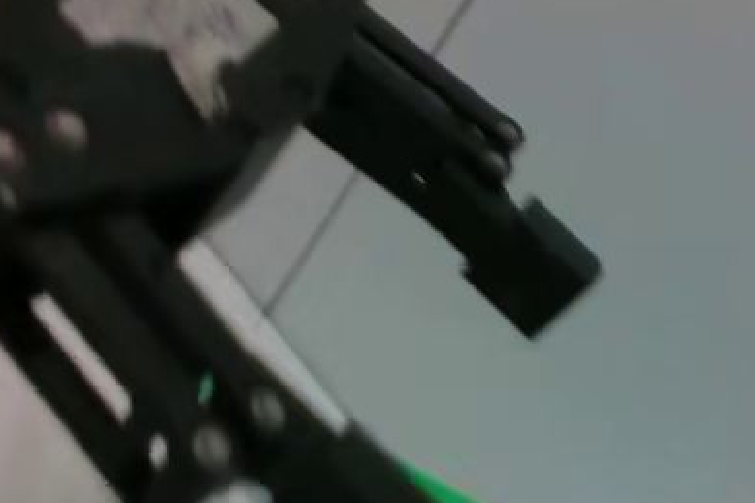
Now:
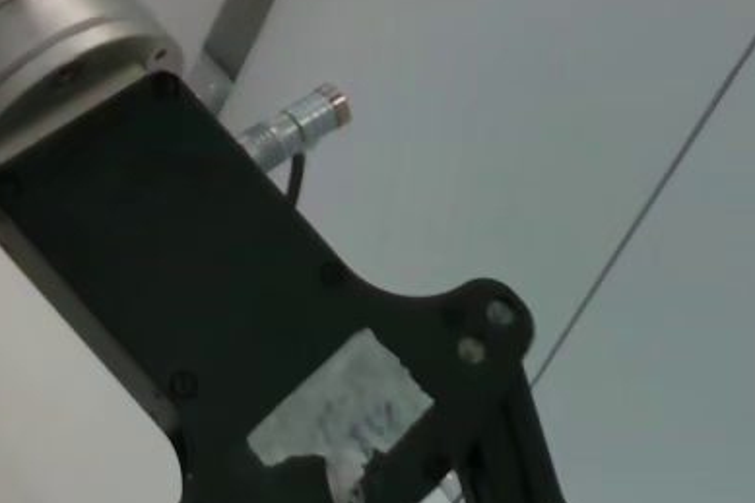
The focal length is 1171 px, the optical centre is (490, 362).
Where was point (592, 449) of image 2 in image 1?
[418, 247]
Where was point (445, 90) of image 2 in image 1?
out of view
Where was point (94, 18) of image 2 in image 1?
out of view
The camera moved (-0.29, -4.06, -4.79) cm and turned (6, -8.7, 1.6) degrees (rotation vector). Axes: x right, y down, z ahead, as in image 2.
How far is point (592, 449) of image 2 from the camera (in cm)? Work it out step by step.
Match in image 1: (418, 247)
Lens distortion: small
With the camera's turn undone = (418, 247) rotated by (-6, 8.7, -1.6) degrees = (595, 370)
Shift in y = 370 - 449 = -79 px
Pixels from centre = 370 - 362 = 8 px
Depth = (focal length * move down - pixels from centre * move ahead) / shift = (1171 * (-4.06) - 8 * (-4.79)) / (-79) = (-4754.26 - (-38.32)) / (-79) = -4715.94 / (-79) = 59.7 cm
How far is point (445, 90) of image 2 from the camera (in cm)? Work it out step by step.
Match in image 1: out of view, so can't triangulate
Estimated depth ~ 69.5 cm
